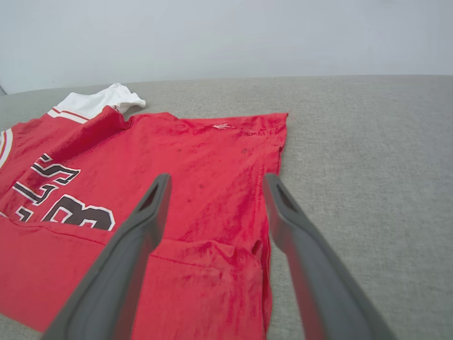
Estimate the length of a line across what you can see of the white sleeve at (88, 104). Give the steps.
Actual size ≈ 12.5 cm
Edge pixels: (58, 111), (137, 94)
Size in pixels = √((137 - 58)² + (111 - 94)²) = 81 px
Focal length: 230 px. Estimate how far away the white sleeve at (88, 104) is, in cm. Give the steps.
Depth = focal length · actual size / size in pixels = 230 · 12.5 / 81 = 35.5 cm
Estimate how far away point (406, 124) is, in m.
0.251
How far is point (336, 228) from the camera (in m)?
0.178
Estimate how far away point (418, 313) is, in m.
0.136
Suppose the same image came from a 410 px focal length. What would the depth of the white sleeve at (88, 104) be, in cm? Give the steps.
Depth = focal length · actual size / size in pixels = 410 · 12.5 / 81 = 63.3 cm
